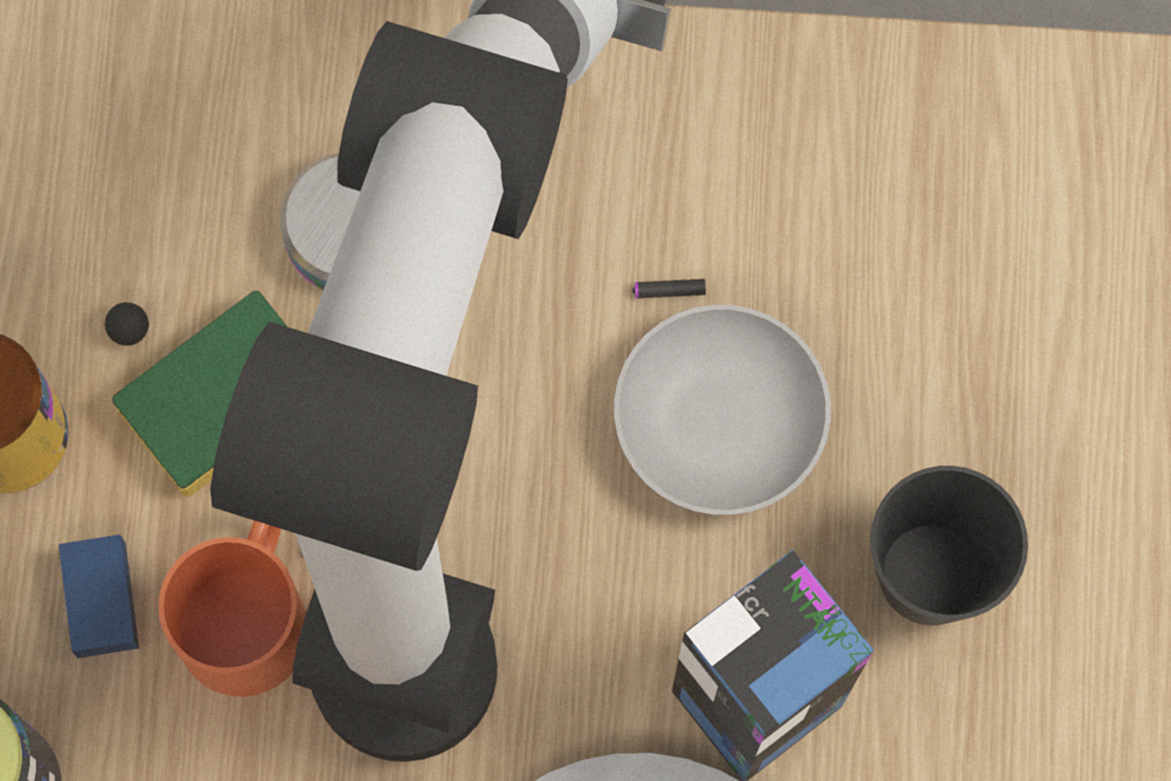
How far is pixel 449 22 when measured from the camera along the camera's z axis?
196.8cm

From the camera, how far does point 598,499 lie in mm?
1890

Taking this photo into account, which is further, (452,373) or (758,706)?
(452,373)

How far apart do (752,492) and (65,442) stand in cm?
41.9

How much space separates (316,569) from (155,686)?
1.397ft

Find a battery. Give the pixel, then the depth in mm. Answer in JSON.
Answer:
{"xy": [670, 288], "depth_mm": 1913}

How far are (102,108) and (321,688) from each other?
0.435m

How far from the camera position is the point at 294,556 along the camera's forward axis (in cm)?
188.0

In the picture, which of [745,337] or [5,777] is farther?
[745,337]

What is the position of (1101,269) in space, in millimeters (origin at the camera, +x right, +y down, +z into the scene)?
(321, -75, 1929)

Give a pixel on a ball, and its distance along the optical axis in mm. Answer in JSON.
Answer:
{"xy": [126, 324], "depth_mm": 1888}

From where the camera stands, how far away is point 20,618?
1.869 metres

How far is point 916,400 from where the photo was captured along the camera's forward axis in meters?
1.907

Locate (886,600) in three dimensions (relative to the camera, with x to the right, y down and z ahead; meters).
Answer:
(0.182, 0.127, 1.875)

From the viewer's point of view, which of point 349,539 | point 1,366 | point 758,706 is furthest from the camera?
point 1,366

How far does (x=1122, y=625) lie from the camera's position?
1872 millimetres

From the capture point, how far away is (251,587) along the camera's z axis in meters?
1.870

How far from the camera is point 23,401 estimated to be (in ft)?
5.871

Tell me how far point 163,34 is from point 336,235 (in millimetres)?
188
